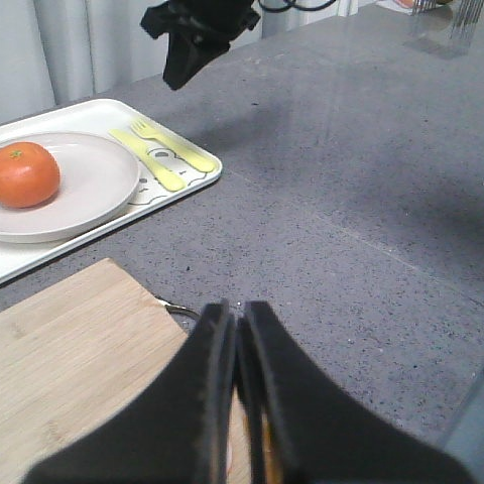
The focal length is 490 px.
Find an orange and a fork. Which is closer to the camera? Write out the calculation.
Orange: at (20, 171), depth ≈ 48.4 cm
Fork: at (139, 126), depth ≈ 66.9 cm
Depths: 48.4 < 66.9
Closer to the camera: orange
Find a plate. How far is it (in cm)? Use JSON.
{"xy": [99, 168], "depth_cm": 59.0}
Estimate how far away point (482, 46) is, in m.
1.01
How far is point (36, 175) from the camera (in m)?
0.49
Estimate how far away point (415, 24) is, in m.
1.13
